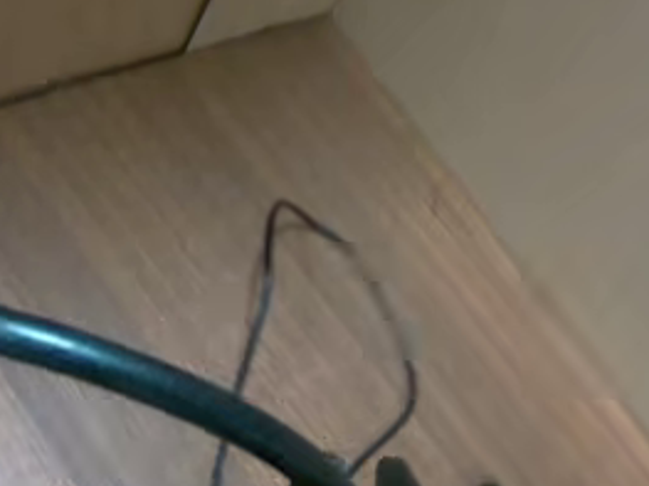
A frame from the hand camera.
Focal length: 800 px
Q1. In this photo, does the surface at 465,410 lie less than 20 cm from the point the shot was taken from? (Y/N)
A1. N.

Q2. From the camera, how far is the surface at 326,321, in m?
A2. Estimated at 0.409 m.

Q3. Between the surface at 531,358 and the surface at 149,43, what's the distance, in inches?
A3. About 10.6 in.

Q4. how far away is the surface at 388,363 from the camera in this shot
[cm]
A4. Approximately 41.2 cm.

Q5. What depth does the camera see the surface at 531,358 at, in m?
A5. That's 0.452 m.

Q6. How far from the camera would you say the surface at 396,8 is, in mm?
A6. It's about 454 mm away.

